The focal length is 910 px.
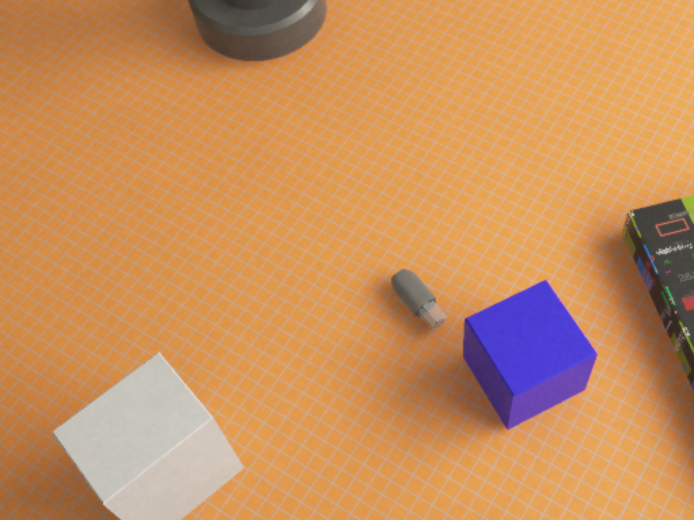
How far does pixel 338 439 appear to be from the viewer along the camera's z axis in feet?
1.77

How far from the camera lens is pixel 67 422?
1.548ft

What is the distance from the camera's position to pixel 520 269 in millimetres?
587

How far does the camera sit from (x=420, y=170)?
0.64 metres

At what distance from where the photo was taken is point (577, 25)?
69.0 centimetres

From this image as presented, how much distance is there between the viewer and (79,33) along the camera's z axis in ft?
2.40

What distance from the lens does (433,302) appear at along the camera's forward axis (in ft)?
1.87

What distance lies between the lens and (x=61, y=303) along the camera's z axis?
606 millimetres

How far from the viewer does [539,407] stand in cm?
52.6
